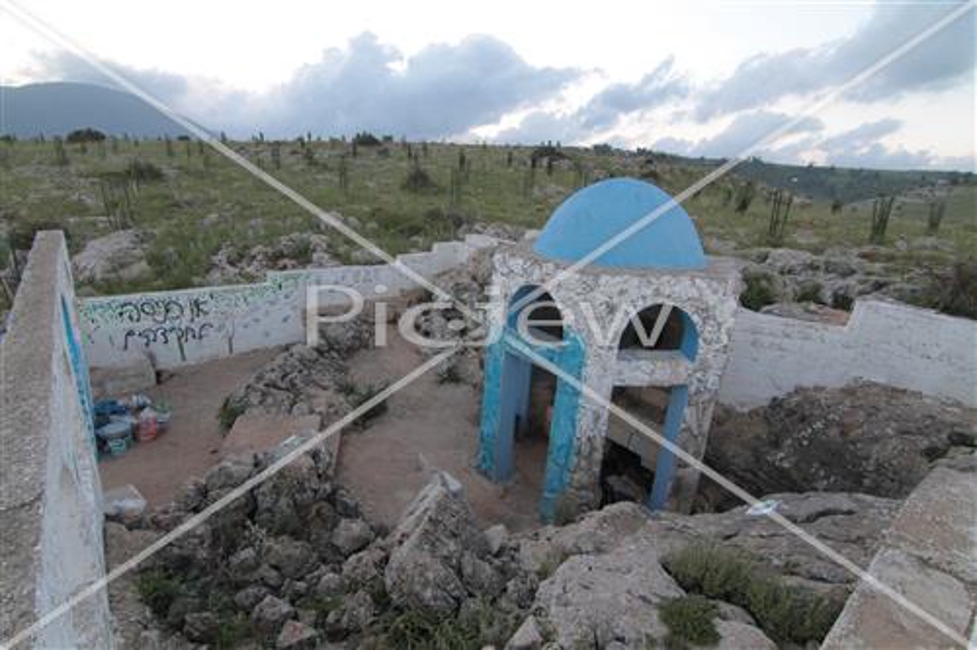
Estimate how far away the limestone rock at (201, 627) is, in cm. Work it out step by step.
Endpoints: (183, 627), (217, 627)
Actual size ≈ 31.2 cm
Apparent size = 217 − 183 = 34 px
Focal length ≈ 540 px
Distance from the camera = focal length × actual size ÷ apparent size = 540 × 31.2 ÷ 34 = 495.5 cm
